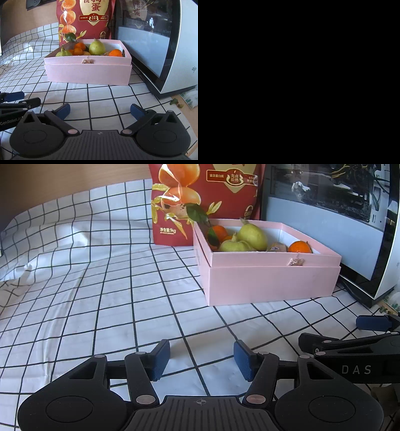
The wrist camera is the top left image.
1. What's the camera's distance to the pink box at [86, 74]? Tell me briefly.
The camera is 0.20 meters from the pink box at [86, 74].
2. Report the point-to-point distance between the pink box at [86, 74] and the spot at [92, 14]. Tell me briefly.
Estimated: 0.28 meters.
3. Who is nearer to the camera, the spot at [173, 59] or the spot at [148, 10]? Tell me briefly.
The closer one is the spot at [173, 59].
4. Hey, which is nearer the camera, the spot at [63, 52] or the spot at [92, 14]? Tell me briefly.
the spot at [63, 52]
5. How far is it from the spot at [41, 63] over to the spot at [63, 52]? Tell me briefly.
Estimated: 0.21 meters.
